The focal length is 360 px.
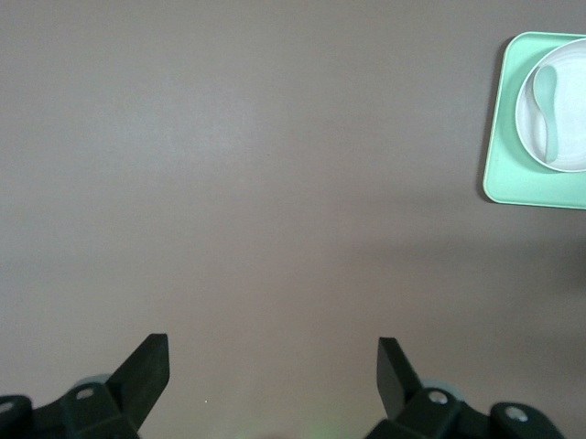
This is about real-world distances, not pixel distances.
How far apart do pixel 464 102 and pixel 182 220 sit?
0.513 meters

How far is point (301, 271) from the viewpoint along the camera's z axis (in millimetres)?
628

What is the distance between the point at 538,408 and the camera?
658 mm

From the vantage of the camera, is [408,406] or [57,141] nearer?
[408,406]

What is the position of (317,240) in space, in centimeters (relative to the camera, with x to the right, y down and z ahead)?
(3.7, 2.9, 61.8)

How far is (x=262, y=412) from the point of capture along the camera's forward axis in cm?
67.6

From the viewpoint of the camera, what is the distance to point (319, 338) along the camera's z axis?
648 millimetres

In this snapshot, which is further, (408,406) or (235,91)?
(235,91)

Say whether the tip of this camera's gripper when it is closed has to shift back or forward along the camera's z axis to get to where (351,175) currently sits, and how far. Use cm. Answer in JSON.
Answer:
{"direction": "forward", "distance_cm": 43.4}

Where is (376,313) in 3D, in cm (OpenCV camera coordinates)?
(14.5, 16.2, 63.7)

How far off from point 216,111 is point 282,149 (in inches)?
4.97

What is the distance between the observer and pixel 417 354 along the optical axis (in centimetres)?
64.7

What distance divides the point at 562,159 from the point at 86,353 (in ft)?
2.977

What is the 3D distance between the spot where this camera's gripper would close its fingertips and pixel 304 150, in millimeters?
469

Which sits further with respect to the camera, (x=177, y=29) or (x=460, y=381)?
(x=460, y=381)

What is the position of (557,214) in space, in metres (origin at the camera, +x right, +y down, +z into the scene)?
(0.446, -0.015, 0.600)

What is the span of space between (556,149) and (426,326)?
36.5 cm

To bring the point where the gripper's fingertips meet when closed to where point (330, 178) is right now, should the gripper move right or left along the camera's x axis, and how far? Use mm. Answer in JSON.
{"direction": "right", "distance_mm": 68}

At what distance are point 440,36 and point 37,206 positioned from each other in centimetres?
74.2

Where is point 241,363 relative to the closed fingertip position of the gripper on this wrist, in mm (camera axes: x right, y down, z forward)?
(-92, 200, 497)

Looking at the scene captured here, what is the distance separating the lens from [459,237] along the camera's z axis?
611 mm

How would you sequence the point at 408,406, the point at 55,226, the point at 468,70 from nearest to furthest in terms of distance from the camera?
the point at 408,406
the point at 468,70
the point at 55,226

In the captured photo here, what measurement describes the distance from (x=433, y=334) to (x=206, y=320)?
1.358 feet

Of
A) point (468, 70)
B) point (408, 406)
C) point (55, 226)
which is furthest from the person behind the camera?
point (55, 226)

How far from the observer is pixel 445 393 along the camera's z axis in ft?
0.352

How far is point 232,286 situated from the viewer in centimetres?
63.6

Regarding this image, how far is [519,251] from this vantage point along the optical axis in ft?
2.008
